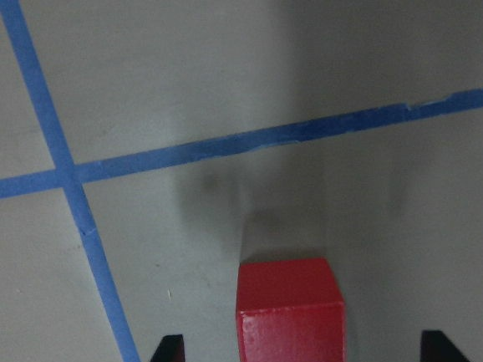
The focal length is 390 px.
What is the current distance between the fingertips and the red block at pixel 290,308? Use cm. 1.5
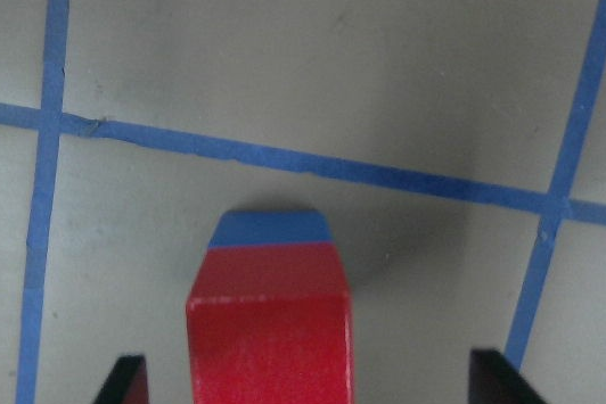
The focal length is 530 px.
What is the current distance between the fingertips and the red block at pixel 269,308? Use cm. 2.1
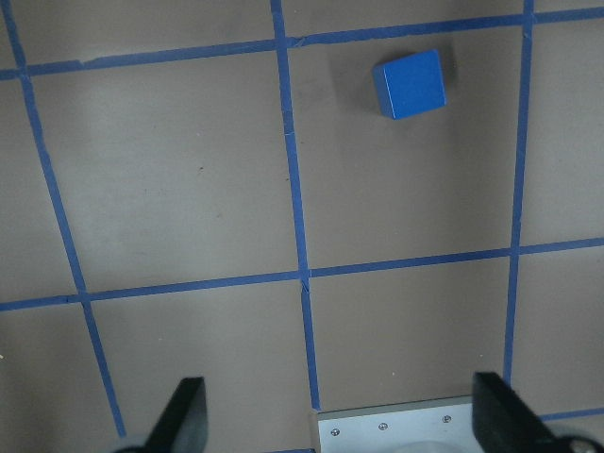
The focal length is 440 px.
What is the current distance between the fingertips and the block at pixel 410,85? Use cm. 30.1
